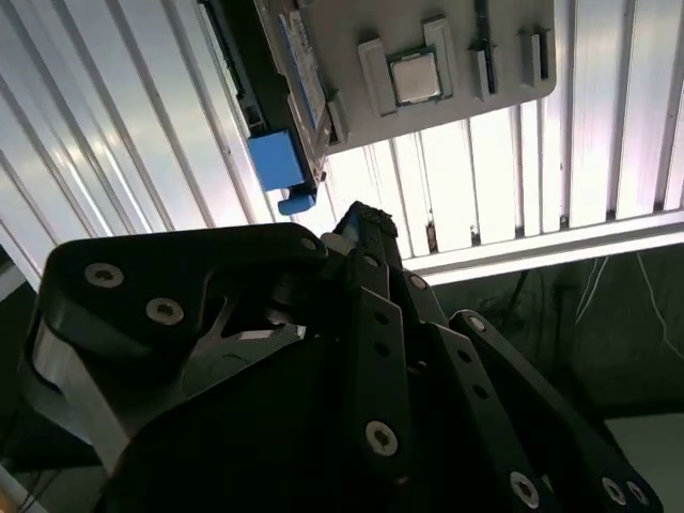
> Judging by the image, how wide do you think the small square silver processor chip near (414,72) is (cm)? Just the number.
3.2
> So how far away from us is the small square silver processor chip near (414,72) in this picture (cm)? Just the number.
30.7
